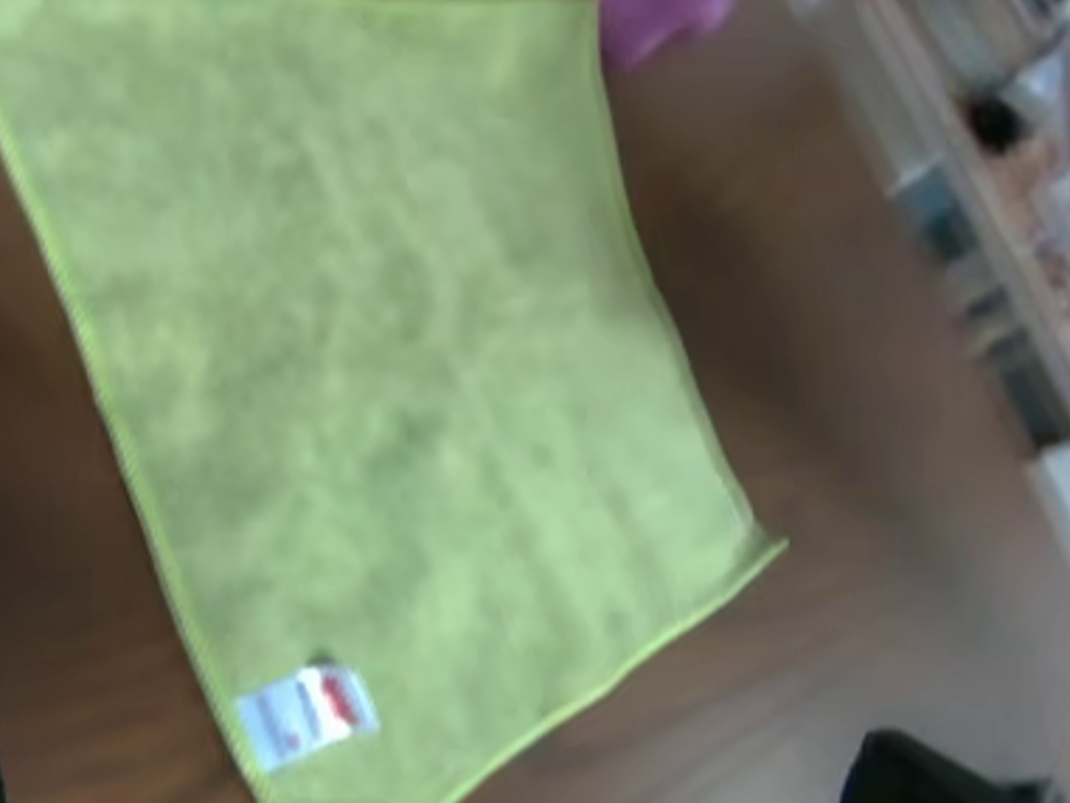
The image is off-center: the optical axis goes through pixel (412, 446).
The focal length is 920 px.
Measured from the camera, what are the coordinates of the tag along x forward, y right, z down? Please use m.
=> (0.263, -0.030, 0.076)
